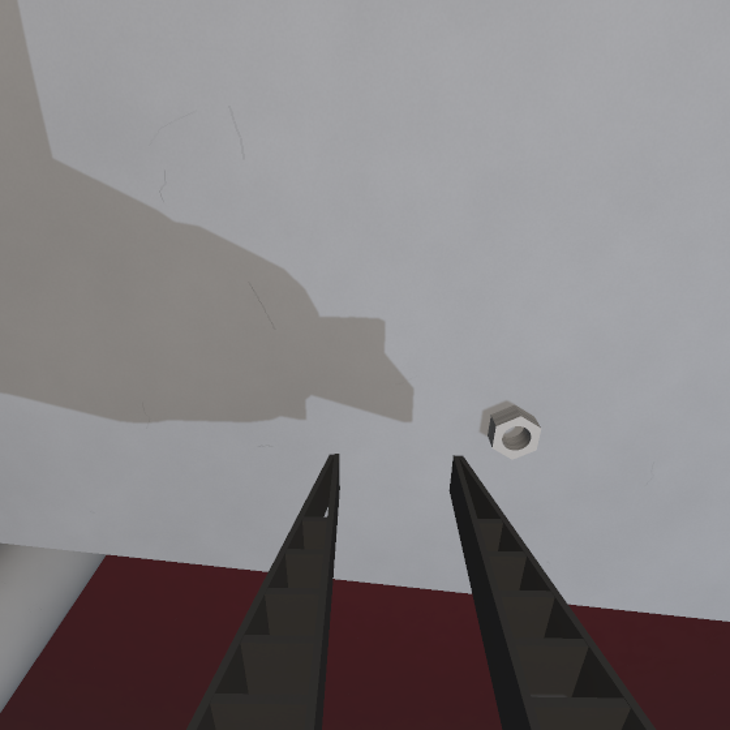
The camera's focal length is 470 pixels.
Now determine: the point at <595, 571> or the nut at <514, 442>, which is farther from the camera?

the point at <595, 571>

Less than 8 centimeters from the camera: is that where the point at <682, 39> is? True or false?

false

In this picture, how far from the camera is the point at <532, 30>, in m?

0.125 meters

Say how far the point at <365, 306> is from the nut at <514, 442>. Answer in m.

0.075 meters

